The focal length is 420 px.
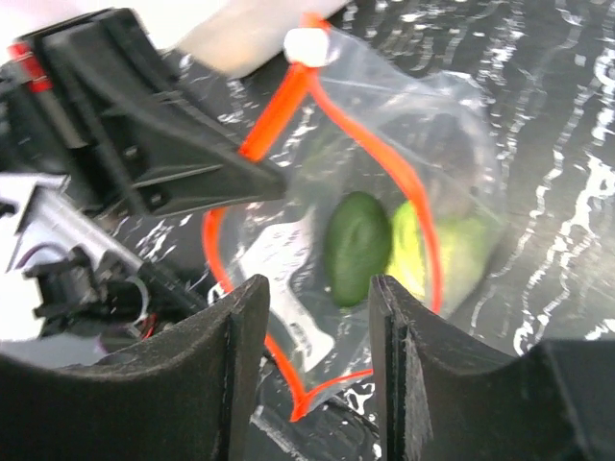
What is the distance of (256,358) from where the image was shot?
134 millimetres

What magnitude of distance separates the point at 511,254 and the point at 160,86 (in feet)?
1.071

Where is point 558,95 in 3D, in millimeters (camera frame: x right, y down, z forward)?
(239, -128, 376)

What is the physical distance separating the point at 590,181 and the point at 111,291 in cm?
54.4

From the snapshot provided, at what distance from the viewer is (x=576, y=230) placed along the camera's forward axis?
0.355 metres

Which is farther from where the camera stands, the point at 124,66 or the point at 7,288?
the point at 7,288

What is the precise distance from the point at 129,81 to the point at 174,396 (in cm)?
18.4

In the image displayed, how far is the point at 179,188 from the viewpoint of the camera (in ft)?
0.778

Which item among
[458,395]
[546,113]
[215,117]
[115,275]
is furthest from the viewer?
[115,275]

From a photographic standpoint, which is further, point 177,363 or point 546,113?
point 546,113

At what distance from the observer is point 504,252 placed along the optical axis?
1.256 ft

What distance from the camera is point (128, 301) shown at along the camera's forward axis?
1.820 ft

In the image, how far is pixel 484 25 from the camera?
0.418 meters

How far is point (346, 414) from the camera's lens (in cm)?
43.8

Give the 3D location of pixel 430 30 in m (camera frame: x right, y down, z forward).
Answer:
(0.134, -0.219, 0.446)

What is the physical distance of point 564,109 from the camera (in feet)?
1.221

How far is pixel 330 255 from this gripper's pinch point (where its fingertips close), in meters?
0.197

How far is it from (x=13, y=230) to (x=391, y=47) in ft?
2.287

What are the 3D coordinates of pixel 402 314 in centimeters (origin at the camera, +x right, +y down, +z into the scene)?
(2.4, 2.1, 10.4)

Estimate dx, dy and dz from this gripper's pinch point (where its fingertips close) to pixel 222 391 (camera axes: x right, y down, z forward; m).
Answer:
(-0.023, 0.017, -0.055)

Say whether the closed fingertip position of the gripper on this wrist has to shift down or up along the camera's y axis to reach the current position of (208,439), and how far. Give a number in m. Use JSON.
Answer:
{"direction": "down", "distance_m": 0.023}

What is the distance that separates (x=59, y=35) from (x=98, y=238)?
1.726 feet

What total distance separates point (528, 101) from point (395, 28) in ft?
0.570

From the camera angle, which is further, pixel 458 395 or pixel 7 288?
pixel 7 288

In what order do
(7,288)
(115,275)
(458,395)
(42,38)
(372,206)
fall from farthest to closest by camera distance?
(115,275)
(7,288)
(372,206)
(42,38)
(458,395)

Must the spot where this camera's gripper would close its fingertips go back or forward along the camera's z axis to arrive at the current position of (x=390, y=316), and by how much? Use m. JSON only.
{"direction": "back", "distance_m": 0.042}

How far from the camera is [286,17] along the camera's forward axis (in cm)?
47.2
